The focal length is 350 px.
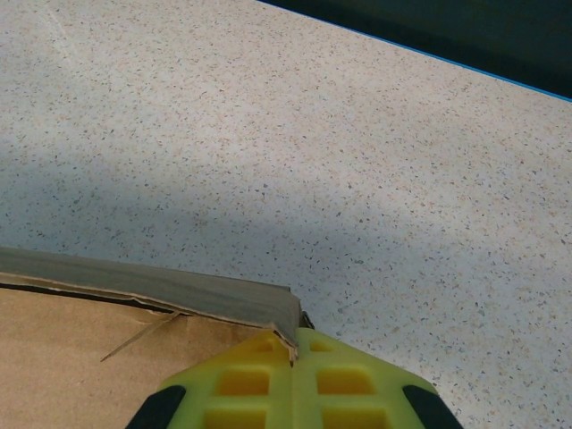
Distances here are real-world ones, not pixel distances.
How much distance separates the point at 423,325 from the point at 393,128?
0.651 ft

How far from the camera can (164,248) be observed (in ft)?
0.96

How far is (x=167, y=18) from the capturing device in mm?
441

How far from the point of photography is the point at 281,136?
352 millimetres

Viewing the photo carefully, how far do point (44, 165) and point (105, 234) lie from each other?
106 mm

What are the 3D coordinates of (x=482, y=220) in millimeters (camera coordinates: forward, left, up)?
(310, -174, -2)

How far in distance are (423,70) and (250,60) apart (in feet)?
0.66

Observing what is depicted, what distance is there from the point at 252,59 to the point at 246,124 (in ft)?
0.33

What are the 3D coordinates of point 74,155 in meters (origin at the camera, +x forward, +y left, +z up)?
(0.338, 0.207, 0.061)

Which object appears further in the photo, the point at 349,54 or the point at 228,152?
the point at 349,54

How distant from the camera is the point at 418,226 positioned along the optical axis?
30.6cm

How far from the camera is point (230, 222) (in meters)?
0.31

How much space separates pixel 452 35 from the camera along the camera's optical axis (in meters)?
0.41

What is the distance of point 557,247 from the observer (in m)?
0.30

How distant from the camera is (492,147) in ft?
1.15

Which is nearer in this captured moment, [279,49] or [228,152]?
[228,152]

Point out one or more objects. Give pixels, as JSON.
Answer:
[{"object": "box", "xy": [80, 344]}]

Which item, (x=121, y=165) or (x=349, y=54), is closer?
(x=121, y=165)
